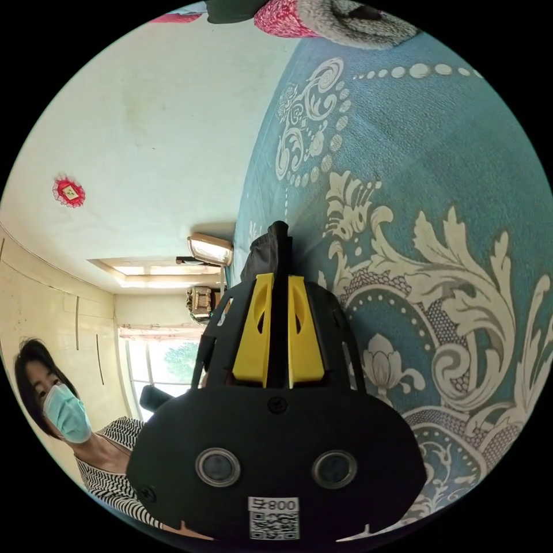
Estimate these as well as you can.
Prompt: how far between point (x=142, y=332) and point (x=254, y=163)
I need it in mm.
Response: 3038 millimetres.

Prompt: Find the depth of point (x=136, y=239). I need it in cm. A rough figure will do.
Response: 76 centimetres.

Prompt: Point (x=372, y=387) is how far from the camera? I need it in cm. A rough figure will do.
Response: 7 centimetres.

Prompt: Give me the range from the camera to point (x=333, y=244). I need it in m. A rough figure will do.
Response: 0.11 metres.

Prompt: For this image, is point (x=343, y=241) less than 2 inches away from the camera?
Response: No.

